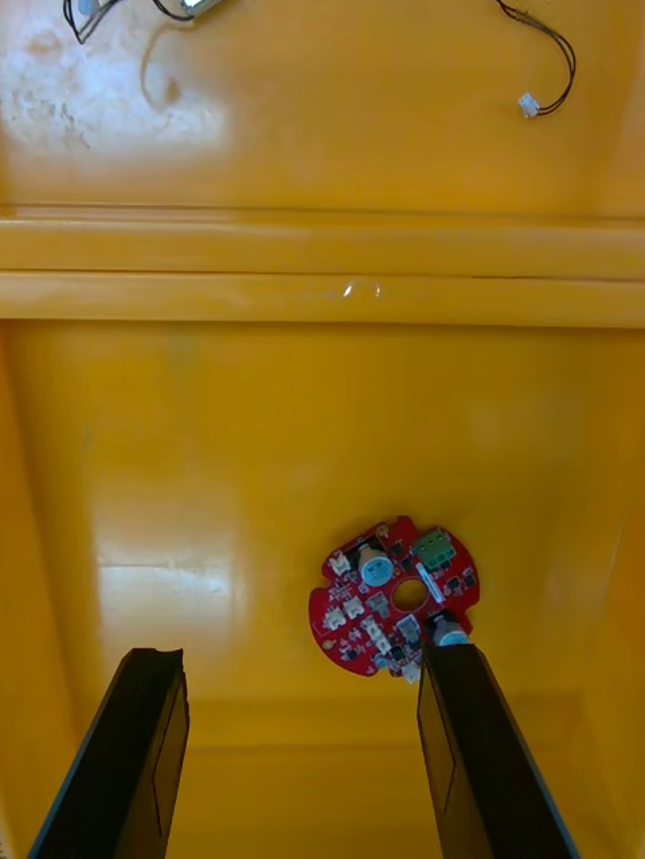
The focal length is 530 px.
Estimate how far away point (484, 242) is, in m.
0.160
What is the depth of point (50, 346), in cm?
23.4
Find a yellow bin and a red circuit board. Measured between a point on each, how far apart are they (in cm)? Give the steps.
Yellow bin: at (235, 302), depth ≈ 16.5 cm
Red circuit board: at (362, 615), depth ≈ 27.0 cm
Gap in the image plane ≈ 14.6 cm
Depth gap = 27.0 − 16.5 = 10.5 cm
Straight-line distance = √(gap in the image plane² + depth gap²) = √(14.6² + 10.5²) = 18.0 cm
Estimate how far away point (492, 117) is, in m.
0.206
